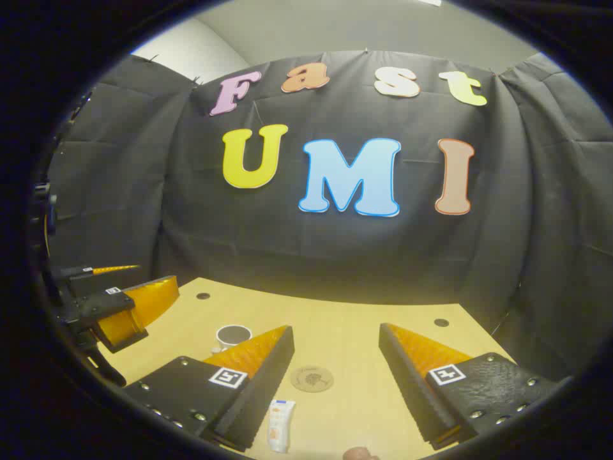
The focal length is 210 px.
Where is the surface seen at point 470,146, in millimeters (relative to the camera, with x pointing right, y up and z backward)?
(461, 287, -406)

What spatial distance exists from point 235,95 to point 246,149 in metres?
0.268

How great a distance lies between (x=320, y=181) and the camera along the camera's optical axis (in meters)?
0.599

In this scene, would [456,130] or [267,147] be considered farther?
[267,147]

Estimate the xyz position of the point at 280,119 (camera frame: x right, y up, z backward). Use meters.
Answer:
(-0.101, 0.408, -0.582)

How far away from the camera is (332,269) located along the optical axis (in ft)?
2.188

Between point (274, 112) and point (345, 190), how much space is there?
1.275ft

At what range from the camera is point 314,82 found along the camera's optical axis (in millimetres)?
484

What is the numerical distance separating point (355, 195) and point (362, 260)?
0.236 metres

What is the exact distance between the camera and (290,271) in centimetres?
72.0

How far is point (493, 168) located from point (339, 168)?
1.596 feet

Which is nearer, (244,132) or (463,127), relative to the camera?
(463,127)

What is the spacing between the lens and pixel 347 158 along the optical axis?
562 millimetres

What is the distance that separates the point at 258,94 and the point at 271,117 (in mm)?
122

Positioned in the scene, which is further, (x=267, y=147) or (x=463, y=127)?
(x=267, y=147)

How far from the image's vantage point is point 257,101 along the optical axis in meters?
0.569

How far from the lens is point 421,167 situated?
0.492 m

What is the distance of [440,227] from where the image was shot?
0.527 meters

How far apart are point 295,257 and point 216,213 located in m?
0.364

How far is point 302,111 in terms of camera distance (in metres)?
0.546

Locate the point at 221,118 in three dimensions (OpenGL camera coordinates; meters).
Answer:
(-0.350, 0.485, -0.637)
